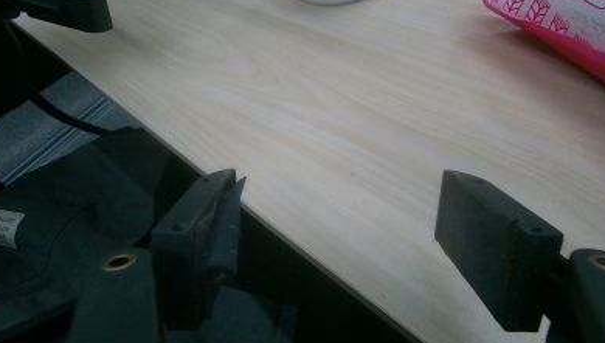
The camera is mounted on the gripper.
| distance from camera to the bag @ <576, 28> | 13 centimeters |
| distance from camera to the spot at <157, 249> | 6 centimeters |
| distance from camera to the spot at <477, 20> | 18 centimeters |
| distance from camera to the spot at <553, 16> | 14 centimeters |
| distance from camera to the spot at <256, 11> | 23 centimeters |
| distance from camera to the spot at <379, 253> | 13 centimeters |
